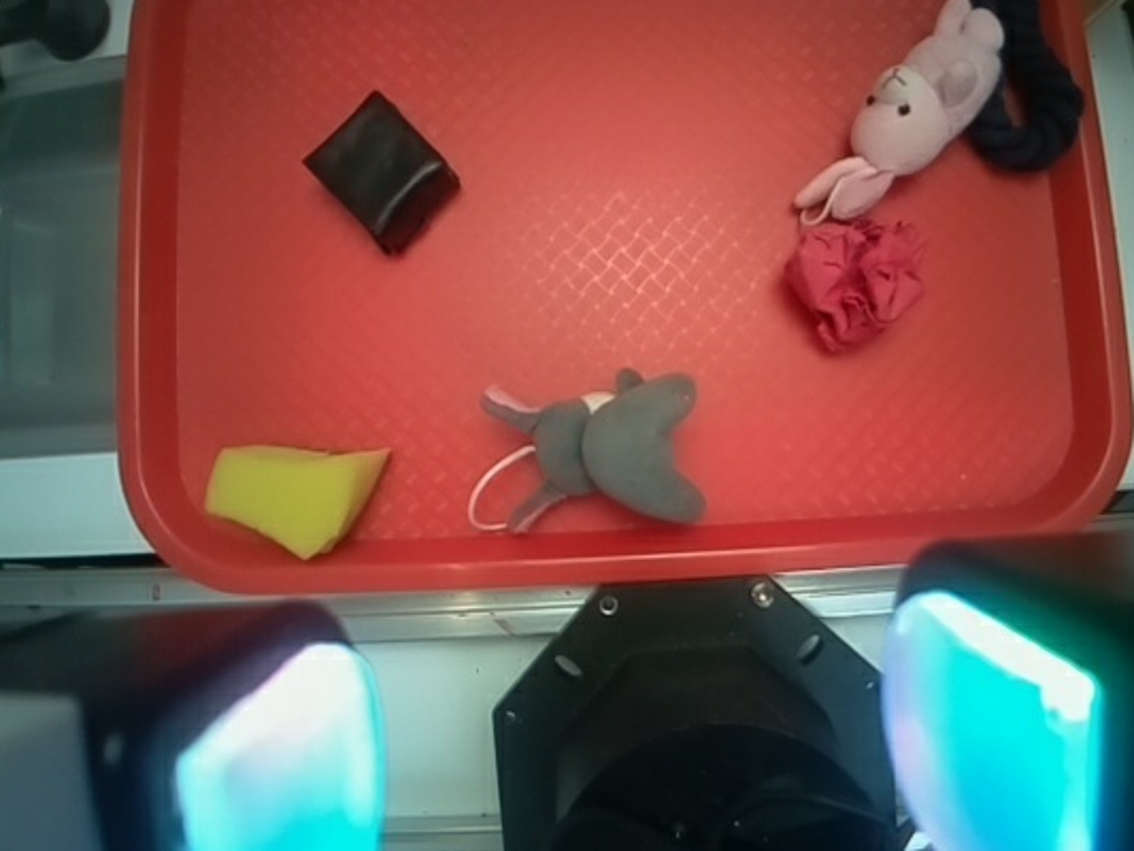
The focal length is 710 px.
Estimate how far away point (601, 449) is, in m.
0.25
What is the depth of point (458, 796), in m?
0.28
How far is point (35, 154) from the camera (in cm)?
30.6
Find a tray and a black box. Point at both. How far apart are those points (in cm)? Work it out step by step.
Tray: pixel (632, 5), depth ≈ 29.4 cm
Black box: pixel (381, 169), depth ≈ 27.0 cm
Difference across the image ≈ 12.5 cm
Depth difference = 29.4 - 27.0 = 2.4 cm
Total distance = √(difference across the image² + depth difference²) = √(12.5² + 2.4²) = 12.7 cm
